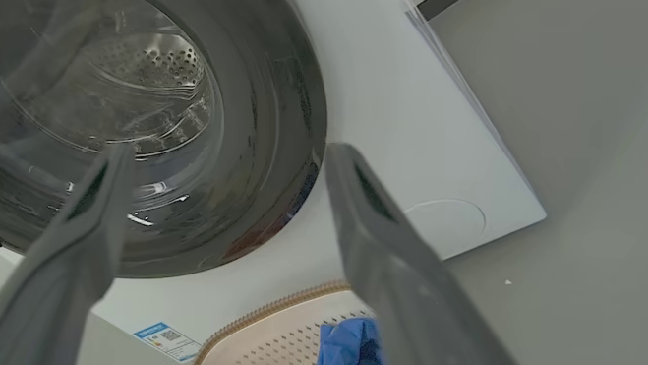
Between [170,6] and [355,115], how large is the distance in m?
0.213

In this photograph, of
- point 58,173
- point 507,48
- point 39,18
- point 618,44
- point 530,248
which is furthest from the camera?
point 507,48

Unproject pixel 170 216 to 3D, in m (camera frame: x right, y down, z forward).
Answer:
(-0.182, 0.042, 0.560)

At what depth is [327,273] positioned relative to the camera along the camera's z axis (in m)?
0.672

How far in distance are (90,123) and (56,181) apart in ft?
0.322

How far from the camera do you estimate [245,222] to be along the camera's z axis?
539 mm

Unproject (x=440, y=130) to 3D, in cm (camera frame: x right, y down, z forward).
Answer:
(11.3, -5.4, 52.4)

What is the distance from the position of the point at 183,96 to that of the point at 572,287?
47.3 cm

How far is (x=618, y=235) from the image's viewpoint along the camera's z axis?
0.609 metres

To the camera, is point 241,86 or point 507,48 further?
point 507,48

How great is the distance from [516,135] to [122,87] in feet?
1.837

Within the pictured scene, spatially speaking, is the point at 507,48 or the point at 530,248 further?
the point at 507,48

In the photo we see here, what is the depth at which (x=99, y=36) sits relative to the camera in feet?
1.463

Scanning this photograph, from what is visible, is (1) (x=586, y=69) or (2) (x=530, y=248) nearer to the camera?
(2) (x=530, y=248)

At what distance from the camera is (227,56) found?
41.4cm

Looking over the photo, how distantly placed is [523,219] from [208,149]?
14.83 inches

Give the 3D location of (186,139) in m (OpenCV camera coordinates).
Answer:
(-0.160, -0.049, 0.544)

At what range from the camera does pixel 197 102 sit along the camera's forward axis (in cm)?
51.7

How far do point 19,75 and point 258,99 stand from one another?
0.270m

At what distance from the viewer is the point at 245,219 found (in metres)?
0.535

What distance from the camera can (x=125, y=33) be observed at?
449mm

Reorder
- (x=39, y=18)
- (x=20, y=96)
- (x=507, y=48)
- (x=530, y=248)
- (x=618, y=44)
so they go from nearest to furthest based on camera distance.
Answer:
(x=39, y=18) < (x=20, y=96) < (x=530, y=248) < (x=618, y=44) < (x=507, y=48)

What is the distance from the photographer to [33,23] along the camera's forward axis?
417 mm
